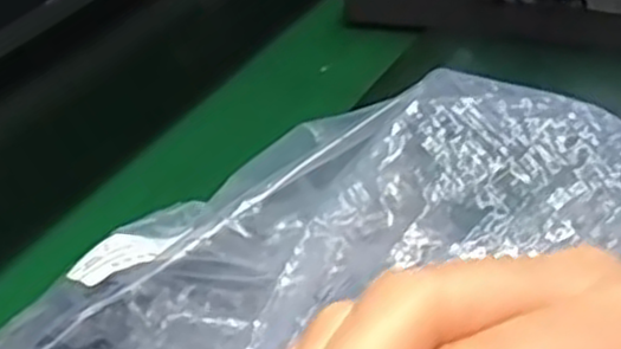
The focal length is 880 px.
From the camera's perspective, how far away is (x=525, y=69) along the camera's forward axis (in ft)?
2.426

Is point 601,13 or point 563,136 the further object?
point 601,13

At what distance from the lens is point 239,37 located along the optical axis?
1.102 m

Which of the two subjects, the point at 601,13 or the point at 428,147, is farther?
the point at 601,13

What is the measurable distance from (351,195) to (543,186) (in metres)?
0.071

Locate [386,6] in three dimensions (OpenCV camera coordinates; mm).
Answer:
(66, -147, 762)

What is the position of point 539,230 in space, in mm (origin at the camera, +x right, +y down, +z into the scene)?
(81, 20, 306)

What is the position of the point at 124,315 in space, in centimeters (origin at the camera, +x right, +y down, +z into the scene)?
(-8.1, 6.1, 39.4)

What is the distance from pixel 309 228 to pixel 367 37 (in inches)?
18.39

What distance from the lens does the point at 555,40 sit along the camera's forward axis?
715 millimetres

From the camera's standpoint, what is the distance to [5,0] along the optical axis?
750 millimetres

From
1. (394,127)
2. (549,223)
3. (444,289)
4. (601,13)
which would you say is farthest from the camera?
(601,13)

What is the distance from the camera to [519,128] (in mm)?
330

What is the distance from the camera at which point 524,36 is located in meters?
0.726

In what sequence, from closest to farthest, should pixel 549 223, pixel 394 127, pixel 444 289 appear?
pixel 444 289
pixel 549 223
pixel 394 127

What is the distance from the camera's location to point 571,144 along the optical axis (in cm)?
32.4

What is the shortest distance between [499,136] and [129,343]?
0.607 feet

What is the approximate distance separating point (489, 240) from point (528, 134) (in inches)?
1.83

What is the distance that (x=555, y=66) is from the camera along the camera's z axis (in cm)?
72.7

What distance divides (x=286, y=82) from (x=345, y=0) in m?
0.102

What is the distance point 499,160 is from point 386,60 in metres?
0.451

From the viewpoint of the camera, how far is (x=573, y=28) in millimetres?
701
